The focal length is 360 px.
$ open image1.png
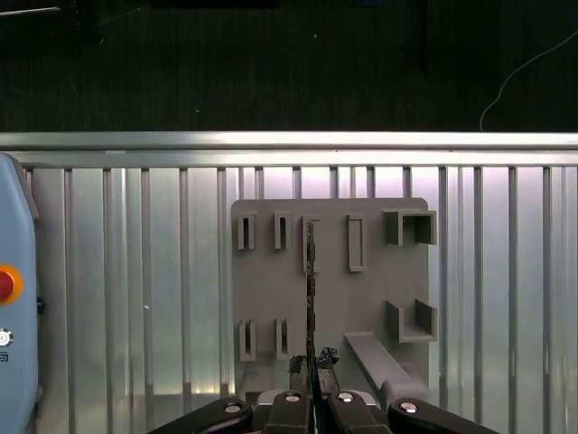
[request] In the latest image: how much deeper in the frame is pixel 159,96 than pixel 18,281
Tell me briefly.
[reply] That's about 86 cm.
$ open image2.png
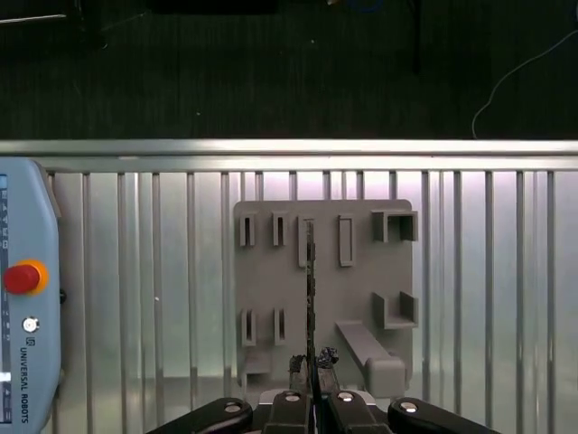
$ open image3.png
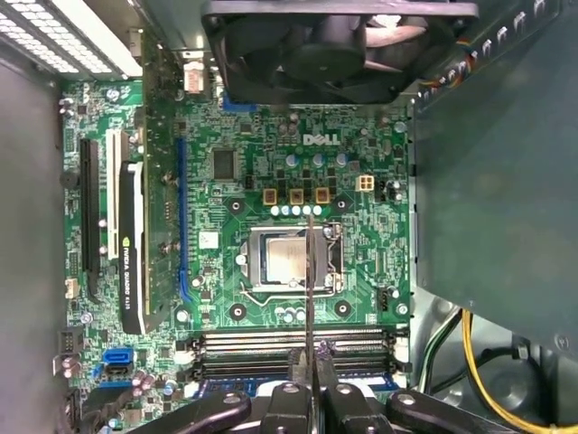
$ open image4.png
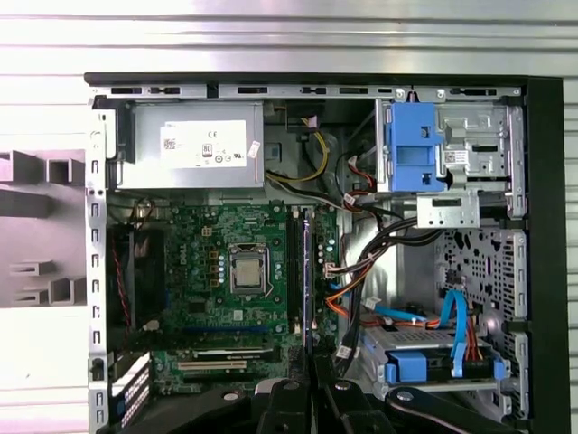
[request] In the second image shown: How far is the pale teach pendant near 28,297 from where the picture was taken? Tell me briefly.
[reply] Looks like 36 cm.
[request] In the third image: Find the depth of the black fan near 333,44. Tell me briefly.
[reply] Depth: 14 cm.
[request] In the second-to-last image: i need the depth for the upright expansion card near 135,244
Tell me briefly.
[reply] 18 cm, roughly.
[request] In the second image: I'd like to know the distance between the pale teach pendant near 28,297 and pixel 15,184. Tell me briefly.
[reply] It's about 12 cm.
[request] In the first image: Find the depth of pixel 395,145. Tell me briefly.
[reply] 38 cm from the camera.
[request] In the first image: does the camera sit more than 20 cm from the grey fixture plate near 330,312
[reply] yes
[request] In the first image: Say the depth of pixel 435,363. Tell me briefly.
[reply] Depth: 39 cm.
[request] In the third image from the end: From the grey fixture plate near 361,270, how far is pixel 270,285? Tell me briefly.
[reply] Roughly 11 cm.
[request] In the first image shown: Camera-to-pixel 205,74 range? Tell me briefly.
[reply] That's 119 cm.
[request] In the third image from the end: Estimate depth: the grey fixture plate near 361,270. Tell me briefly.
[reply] Maybe 41 cm.
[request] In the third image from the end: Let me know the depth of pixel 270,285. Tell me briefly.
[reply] The camera is 41 cm from pixel 270,285.
